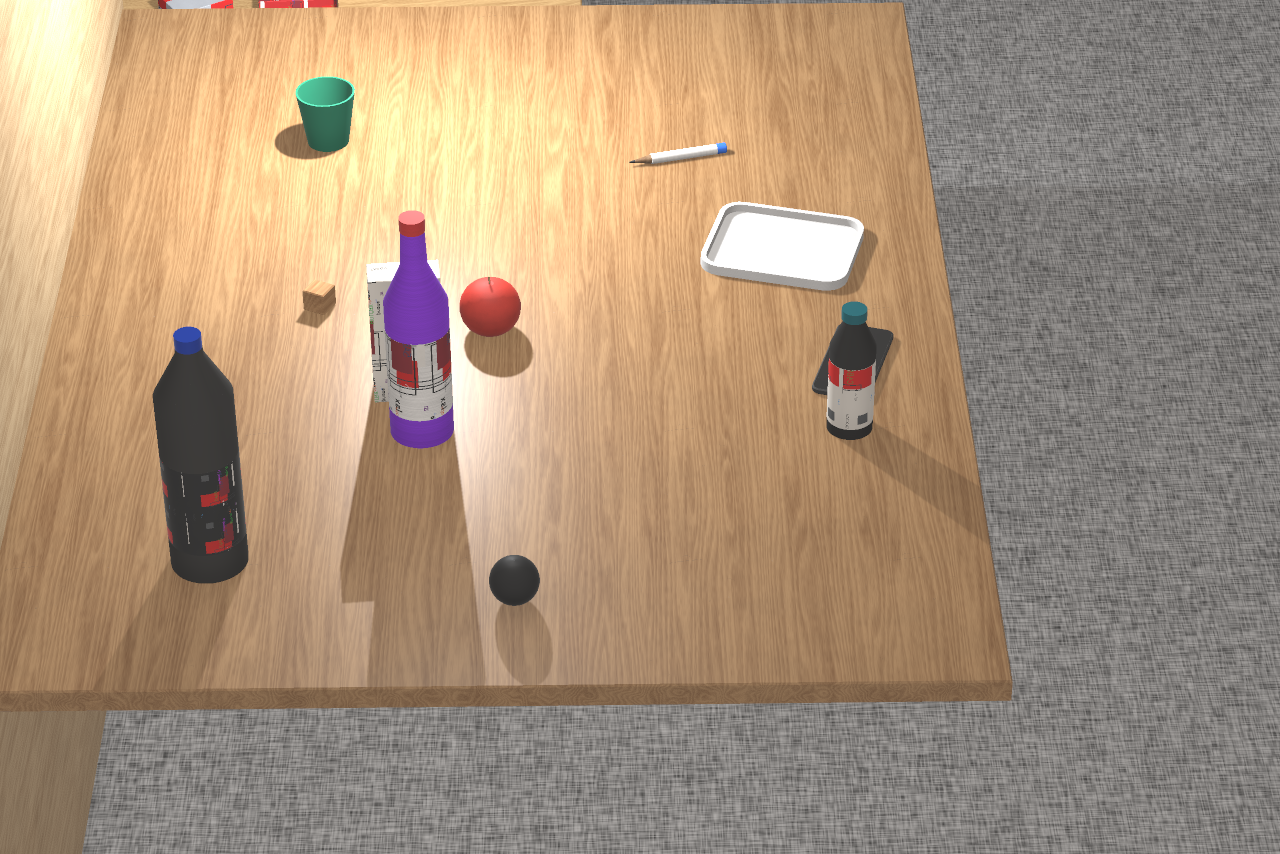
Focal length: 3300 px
Q1. Find the distance between the spot at 821,264 and the camera.
A) 4.22 metres
B) 5.92 metres
A1. A

Q2. Please compute the straight-line distance between the bottle at 851,375 and the spot at 385,247.
A) 1.03 metres
B) 2.14 metres
C) 1.49 metres
D) 0.72 metres
A2. D

Q3. Determine the distance from the tray at 782,246 to the block at 319,297.
A) 0.25 metres
B) 0.60 metres
C) 0.39 metres
A3. B

Q4. The block at 319,297 — depth?
A) 4.12 metres
B) 14.09 metres
C) 7.62 metres
A4. A

Q5. Let me check the distance from the marker at 683,153 to the spot at 617,39.
A) 0.20 metres
B) 0.34 metres
A5. B

Q6. distance from camera to the tray at 782,246?
A) 4.26 metres
B) 7.65 metres
A6. A

Q7. Estimate the distance that separates the spot at 370,309 and the spot at 1033,87.
A) 2.28 metres
B) 3.75 metres
A7. A

Q8. What's farther from the viewpoint: the spot at 1033,87 or the spot at 385,247?
A) the spot at 385,247
B) the spot at 1033,87
A8. B

